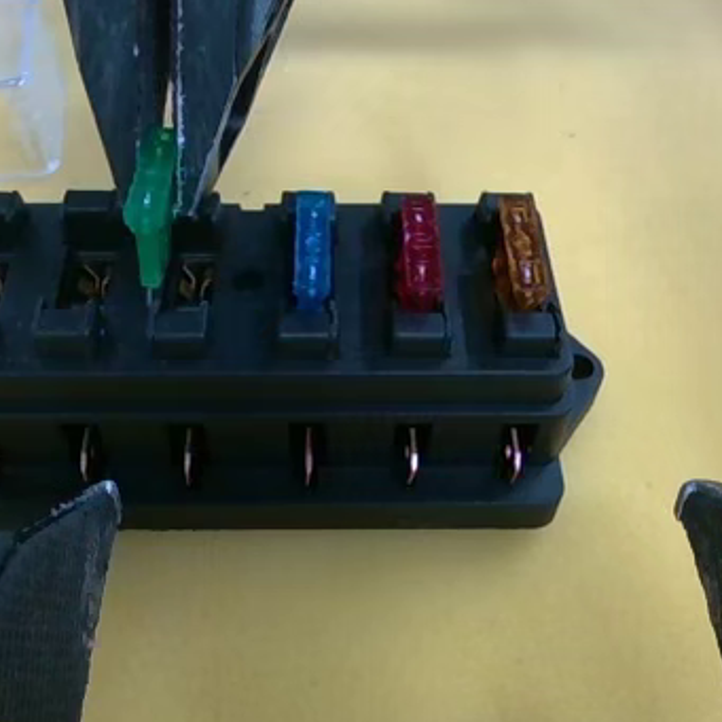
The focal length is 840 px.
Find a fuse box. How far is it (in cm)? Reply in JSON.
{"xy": [333, 365], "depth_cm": 11.3}
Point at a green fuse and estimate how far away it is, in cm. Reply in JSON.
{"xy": [149, 195], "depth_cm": 10.6}
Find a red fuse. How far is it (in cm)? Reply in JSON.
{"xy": [418, 286], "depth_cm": 11.4}
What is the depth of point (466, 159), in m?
0.180
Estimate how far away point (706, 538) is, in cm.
9.5
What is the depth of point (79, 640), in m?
0.085
